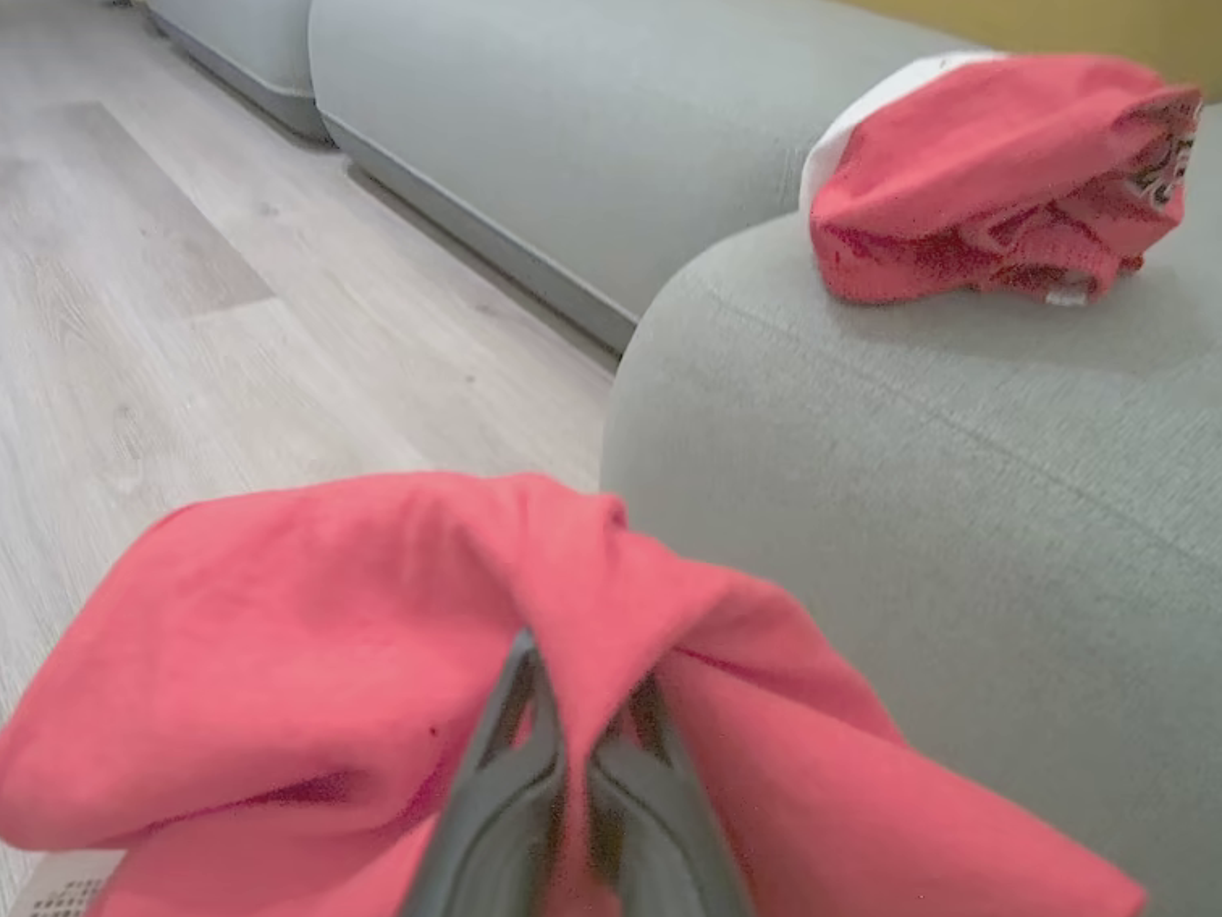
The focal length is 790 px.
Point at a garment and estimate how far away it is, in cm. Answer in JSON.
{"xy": [994, 173], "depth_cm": 34.8}
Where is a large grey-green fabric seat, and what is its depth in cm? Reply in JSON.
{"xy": [1209, 557], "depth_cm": 31.7}
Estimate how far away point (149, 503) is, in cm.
80.5
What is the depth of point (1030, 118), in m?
0.350
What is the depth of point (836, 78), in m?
0.797
